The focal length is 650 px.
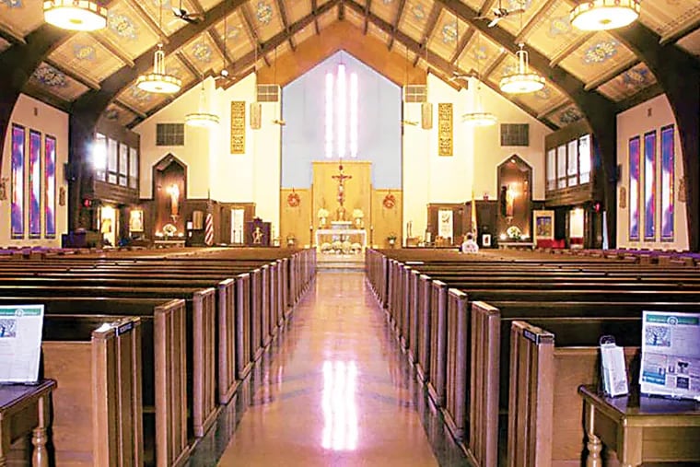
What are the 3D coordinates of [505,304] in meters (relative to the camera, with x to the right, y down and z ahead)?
(0.76, 0.35, 3.20)

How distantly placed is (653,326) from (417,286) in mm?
3164

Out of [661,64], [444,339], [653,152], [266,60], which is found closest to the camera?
[444,339]

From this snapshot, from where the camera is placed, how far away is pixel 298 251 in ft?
41.3

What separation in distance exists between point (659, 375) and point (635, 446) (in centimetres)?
32

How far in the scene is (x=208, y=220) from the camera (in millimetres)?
20062

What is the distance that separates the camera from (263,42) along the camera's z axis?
64.7 feet

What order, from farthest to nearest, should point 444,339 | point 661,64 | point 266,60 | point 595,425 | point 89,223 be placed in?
point 266,60 > point 89,223 > point 661,64 > point 444,339 > point 595,425

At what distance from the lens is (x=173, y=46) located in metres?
15.2

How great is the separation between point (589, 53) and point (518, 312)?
41.9 feet

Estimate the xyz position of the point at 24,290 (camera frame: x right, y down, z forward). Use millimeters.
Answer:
(-1864, 327, 3740)

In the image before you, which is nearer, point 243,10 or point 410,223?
point 243,10

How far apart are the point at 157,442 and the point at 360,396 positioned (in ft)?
5.56

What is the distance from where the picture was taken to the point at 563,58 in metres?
15.1

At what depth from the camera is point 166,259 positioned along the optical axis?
24.9 feet

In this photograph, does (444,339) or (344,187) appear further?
(344,187)

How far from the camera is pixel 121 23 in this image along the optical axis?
45.0 feet

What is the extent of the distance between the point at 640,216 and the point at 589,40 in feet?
13.3

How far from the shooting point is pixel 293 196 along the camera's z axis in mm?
22609

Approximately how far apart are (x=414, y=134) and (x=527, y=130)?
3.66 meters

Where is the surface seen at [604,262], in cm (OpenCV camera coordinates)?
(304, 34, 780)

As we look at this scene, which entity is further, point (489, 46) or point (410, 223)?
point (410, 223)

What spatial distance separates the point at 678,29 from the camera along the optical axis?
11.3 meters
